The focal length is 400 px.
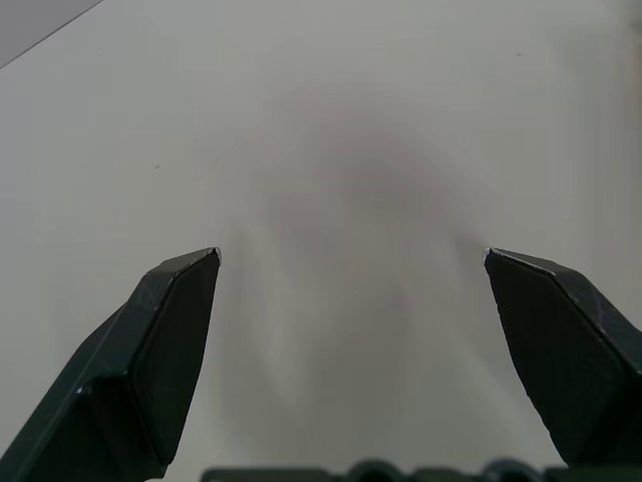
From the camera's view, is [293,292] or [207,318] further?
[293,292]

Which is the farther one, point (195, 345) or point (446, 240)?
point (446, 240)

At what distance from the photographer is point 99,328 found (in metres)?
0.064

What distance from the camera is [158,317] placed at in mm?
65

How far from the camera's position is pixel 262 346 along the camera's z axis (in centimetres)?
12.7

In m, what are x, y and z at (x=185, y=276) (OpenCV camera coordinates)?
(-0.026, 0.007, 0.077)

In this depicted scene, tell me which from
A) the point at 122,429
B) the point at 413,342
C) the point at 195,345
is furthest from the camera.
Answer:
the point at 413,342

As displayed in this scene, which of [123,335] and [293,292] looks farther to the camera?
[293,292]

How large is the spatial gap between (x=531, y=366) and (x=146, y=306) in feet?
0.242

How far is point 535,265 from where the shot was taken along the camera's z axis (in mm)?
81

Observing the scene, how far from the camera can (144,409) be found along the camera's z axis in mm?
60

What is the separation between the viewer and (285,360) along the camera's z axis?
0.124 m

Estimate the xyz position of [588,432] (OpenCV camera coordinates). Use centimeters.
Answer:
(4.3, 3.1, 6.3)

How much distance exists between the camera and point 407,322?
0.117 m

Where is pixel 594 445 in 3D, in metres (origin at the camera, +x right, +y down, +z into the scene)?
(0.044, 0.033, 0.063)

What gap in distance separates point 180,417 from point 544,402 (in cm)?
6.8

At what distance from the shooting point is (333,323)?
12.6 cm

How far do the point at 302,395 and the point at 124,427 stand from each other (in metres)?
0.065

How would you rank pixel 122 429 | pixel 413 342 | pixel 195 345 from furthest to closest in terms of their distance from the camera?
1. pixel 413 342
2. pixel 195 345
3. pixel 122 429

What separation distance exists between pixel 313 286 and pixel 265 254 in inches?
0.86

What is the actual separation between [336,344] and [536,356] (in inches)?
2.35

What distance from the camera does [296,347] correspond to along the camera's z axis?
125 mm
